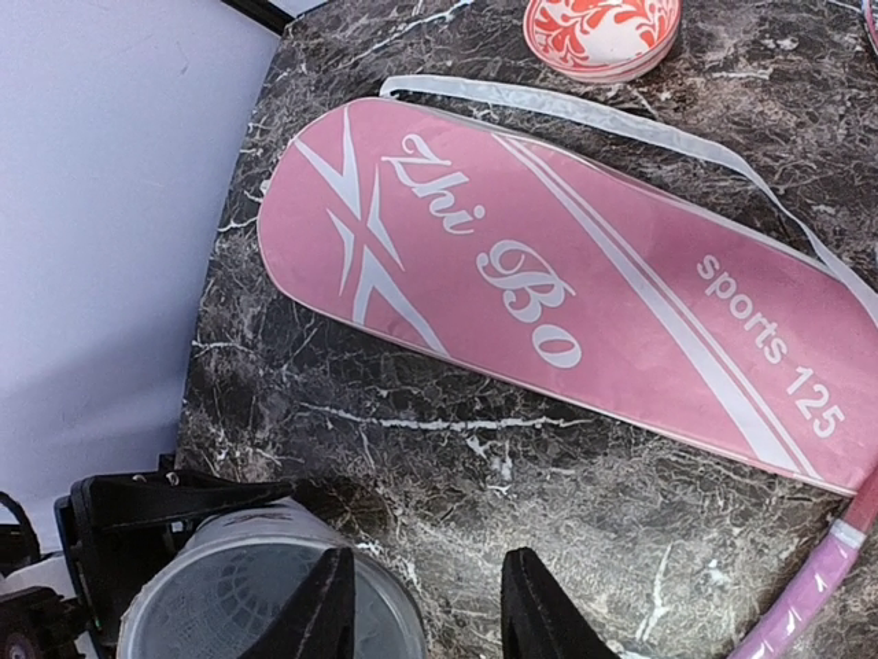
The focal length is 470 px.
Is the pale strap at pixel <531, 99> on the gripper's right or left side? right
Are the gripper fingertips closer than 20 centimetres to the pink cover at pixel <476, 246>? No.
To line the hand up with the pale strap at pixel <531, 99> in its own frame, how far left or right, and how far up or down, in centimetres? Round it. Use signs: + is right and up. [8, 11]
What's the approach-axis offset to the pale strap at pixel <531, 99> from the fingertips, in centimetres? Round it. 32
